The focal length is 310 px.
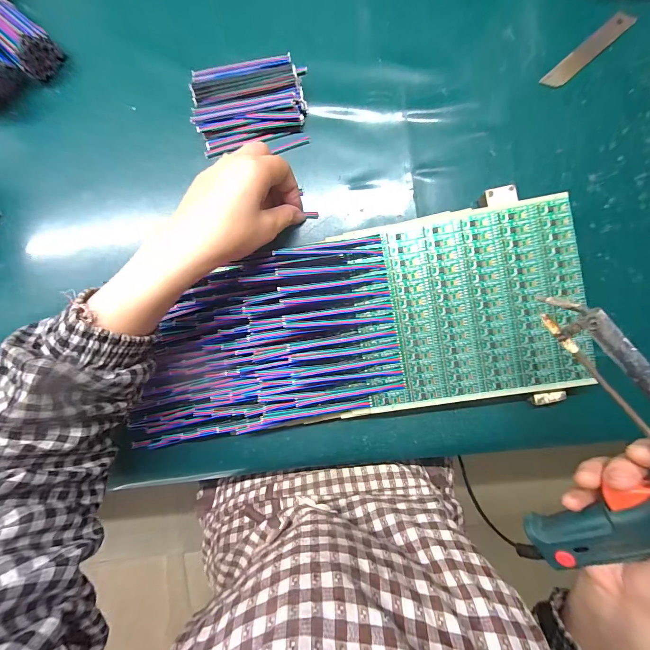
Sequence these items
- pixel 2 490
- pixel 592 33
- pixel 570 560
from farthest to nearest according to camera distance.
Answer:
1. pixel 592 33
2. pixel 570 560
3. pixel 2 490

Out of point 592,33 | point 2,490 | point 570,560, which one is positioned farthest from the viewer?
point 592,33

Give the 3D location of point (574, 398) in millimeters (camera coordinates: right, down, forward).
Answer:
(222, 66, 273)

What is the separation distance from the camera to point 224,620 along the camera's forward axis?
186mm

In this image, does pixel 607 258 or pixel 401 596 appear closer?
pixel 401 596

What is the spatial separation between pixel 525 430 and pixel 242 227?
1.007ft

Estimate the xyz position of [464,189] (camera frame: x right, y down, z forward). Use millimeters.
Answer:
(136, -131, 298)

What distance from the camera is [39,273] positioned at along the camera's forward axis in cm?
32.5

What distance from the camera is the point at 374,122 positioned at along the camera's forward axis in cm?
29.9

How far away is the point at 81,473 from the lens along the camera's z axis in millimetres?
218

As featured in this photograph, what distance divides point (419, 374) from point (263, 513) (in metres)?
0.223

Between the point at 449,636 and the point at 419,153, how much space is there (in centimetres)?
37.2

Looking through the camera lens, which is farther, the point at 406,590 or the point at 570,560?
the point at 570,560

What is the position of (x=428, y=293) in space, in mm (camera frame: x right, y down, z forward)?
(93, -28, 275)

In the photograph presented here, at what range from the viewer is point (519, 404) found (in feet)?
0.957

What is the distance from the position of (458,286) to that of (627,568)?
0.230 m

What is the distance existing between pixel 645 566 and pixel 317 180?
0.388 meters

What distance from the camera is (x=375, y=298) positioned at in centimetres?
27.8

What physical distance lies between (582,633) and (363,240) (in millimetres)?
359

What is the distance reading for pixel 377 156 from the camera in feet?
0.981

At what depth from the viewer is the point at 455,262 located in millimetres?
273

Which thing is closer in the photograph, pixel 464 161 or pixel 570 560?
pixel 570 560

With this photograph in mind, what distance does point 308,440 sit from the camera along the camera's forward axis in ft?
0.987
